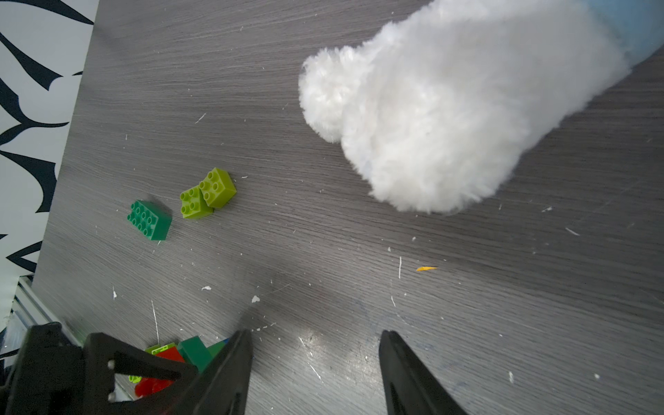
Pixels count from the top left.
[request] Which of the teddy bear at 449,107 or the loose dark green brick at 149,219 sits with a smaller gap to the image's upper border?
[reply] the teddy bear
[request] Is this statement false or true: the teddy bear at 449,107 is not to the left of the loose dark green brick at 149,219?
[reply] true
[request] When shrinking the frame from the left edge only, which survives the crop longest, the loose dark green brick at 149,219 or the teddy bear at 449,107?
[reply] the teddy bear
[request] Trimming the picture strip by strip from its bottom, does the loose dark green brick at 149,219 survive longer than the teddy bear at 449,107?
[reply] no
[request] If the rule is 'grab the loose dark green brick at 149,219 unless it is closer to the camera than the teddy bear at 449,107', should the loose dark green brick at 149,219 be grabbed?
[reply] yes
